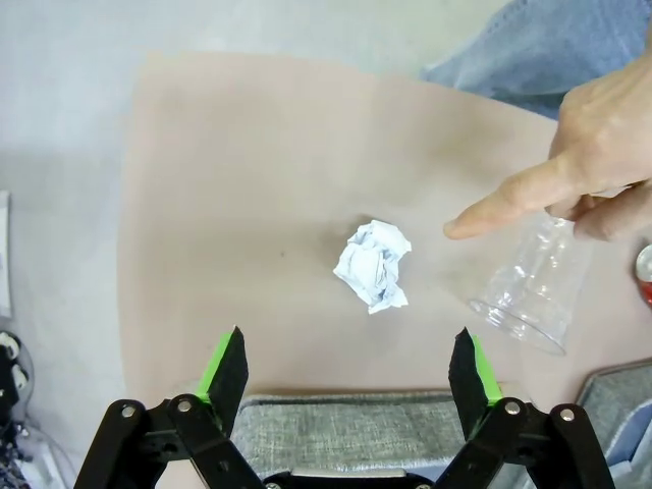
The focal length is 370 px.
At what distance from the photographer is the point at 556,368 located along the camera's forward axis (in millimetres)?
326

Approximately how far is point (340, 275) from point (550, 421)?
0.191 meters

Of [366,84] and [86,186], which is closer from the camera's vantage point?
[366,84]

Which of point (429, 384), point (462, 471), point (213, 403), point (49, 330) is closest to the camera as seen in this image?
point (462, 471)

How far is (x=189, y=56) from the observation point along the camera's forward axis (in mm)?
239

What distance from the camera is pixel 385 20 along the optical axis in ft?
3.378

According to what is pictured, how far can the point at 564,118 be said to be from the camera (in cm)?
15.3

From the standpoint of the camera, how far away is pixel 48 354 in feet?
3.649

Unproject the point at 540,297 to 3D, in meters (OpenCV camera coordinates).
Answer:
(0.198, 0.046, 0.307)

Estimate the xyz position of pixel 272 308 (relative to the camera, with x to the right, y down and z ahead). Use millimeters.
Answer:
(-44, 45, 279)

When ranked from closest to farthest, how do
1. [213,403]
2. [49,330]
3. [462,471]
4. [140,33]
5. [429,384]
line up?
[462,471], [213,403], [429,384], [140,33], [49,330]

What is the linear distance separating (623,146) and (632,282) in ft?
1.002

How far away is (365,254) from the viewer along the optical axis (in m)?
0.256

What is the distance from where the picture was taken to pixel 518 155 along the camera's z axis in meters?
0.281

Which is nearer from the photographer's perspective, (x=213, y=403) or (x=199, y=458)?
(x=199, y=458)

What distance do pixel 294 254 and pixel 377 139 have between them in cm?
10.6

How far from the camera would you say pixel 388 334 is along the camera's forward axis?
0.294 m

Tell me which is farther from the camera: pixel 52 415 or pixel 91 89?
pixel 52 415

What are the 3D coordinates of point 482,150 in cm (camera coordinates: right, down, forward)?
(12.4, -8.0, 27.6)

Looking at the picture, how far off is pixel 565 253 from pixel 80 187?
1291 millimetres

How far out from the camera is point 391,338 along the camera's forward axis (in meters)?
0.295

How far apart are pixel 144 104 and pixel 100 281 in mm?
1088

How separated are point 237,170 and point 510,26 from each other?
1.615ft
